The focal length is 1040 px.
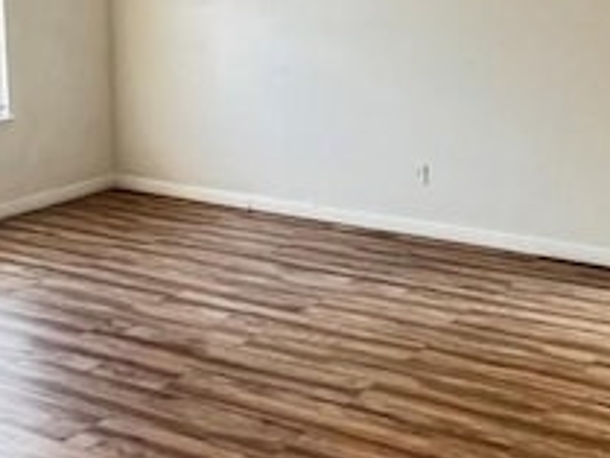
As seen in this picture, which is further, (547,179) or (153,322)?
(547,179)

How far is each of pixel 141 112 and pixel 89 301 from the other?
2.25 metres

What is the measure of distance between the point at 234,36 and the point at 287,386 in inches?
114

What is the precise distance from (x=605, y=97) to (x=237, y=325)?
2.09 meters

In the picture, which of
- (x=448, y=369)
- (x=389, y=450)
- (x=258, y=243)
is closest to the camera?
(x=389, y=450)

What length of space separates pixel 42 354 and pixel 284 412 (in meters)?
1.07

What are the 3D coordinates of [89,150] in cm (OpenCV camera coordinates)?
(-138, -51, 662)

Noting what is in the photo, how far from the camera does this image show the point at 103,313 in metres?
4.48

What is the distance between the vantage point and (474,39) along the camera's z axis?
522 cm

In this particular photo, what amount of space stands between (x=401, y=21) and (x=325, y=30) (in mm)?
490

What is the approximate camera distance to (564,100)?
5.04 metres

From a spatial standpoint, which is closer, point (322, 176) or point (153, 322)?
point (153, 322)

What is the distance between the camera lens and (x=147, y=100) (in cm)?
655

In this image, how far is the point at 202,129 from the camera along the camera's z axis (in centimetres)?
637

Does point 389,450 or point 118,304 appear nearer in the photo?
point 389,450

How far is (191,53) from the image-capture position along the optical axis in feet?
20.6

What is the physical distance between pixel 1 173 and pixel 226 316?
7.41 ft

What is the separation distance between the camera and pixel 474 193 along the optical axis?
17.9ft

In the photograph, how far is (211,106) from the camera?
6295 millimetres

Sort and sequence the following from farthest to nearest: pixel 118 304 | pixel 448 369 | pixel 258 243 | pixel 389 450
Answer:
1. pixel 258 243
2. pixel 118 304
3. pixel 448 369
4. pixel 389 450

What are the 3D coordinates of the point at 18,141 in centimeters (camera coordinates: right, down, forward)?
(-168, -52, 612)

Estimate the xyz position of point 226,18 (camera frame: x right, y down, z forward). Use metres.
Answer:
(-0.47, -1.25, 6.07)

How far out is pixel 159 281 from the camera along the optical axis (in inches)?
193
